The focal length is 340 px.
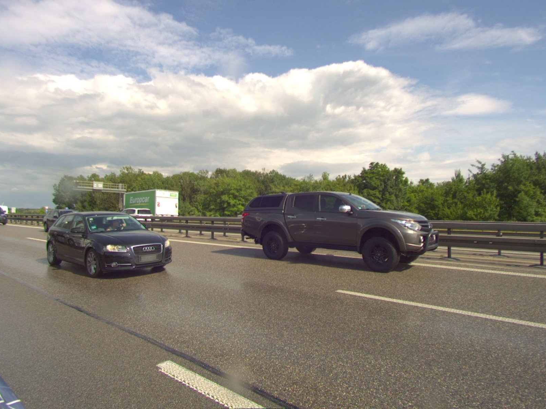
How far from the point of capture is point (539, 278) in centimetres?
684

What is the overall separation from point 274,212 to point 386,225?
10.2 ft

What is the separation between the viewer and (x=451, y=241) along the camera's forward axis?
9443mm

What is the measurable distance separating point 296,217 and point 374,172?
56235 mm

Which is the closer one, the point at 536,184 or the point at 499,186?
the point at 536,184

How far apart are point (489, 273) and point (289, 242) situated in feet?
14.8

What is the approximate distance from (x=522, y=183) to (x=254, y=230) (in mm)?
49918

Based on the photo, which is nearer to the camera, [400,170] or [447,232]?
[447,232]

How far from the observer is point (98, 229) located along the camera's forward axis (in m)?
8.94

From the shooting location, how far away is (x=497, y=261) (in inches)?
362

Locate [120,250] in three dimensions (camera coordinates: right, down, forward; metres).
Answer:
(-3.31, 0.98, 7.24)

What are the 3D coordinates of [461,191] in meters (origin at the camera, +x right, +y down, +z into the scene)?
(27.62, -1.89, 51.56)

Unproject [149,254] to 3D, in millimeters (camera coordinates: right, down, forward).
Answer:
(-2807, 1095, 7587)

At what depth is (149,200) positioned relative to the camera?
107 feet

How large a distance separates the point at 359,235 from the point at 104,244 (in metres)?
5.80

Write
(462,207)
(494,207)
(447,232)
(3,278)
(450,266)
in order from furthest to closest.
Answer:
(462,207), (494,207), (447,232), (450,266), (3,278)

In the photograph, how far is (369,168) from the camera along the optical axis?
209 feet

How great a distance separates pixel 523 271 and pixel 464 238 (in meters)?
1.72

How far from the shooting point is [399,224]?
7.72 m

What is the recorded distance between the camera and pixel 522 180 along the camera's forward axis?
4656 cm

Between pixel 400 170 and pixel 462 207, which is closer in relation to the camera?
pixel 462 207

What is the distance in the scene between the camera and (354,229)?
8.24 m

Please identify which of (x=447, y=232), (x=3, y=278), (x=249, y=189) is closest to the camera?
(x=3, y=278)
